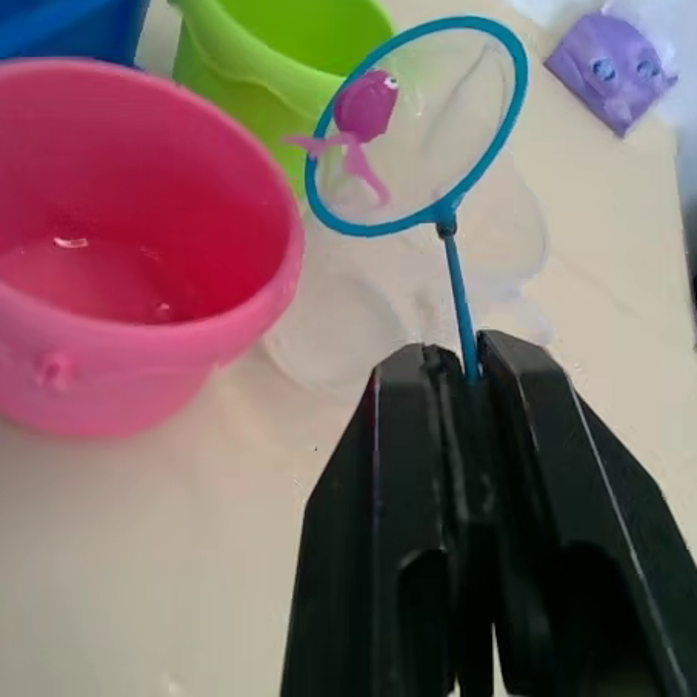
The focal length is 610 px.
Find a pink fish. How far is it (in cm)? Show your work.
Location: (365, 105)
Endpoints: (345, 157), (396, 81)
Span in the image = sqrt((396 - 345)^2 + (157 - 81)^2) = 92 px
Actual span: about 2.8 cm
Depth = focal length * actual span / span in the image = 610 * 2.8 / 92 = 18.6 cm
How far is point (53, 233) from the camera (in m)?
0.229
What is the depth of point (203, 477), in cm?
23.9
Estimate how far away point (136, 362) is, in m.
0.161
